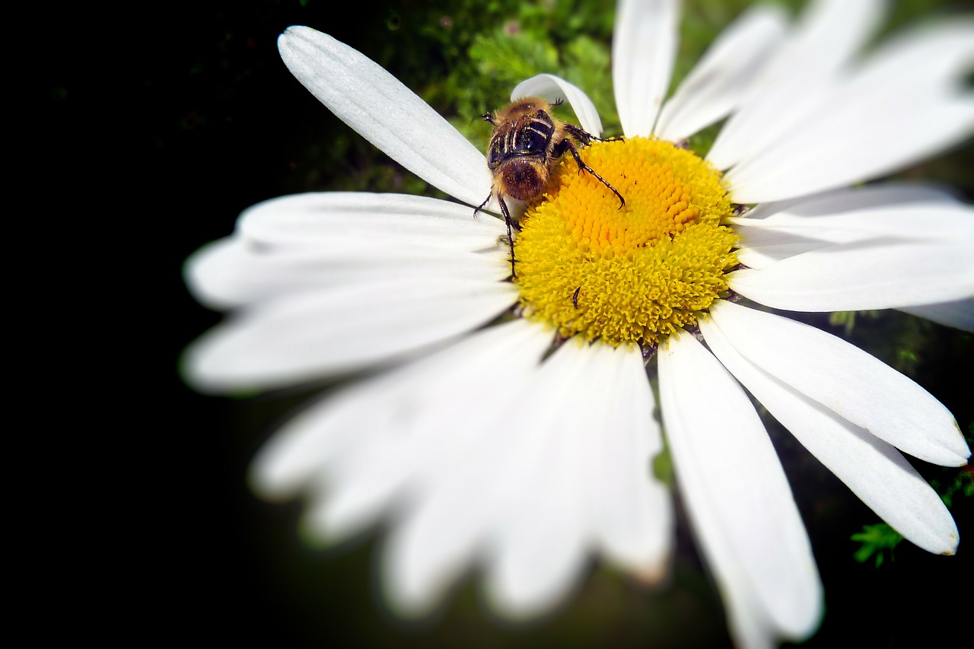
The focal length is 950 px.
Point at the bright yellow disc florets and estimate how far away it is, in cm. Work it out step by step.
Location: (625, 245)
Edge pixels: (522, 303), (723, 188)
Span in pixels = √((723 - 522)² + (303 - 188)²) = 232 px
Real span ≈ 2.1 cm
Depth = focal length · real span / span in pixels = 950 · 2.1 / 232 = 8.6 cm
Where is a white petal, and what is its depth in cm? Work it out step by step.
Location: (340, 330)
Edge pixels: (188, 365), (515, 290)
Span in pixels = √((515 - 188)² + (365 - 290)²) = 335 px
Real span ≈ 2.5 cm
Depth = focal length · real span / span in pixels = 950 · 2.5 / 335 = 7.1 cm
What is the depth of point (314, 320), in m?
0.069
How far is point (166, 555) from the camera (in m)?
0.109
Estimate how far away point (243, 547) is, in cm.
11.6
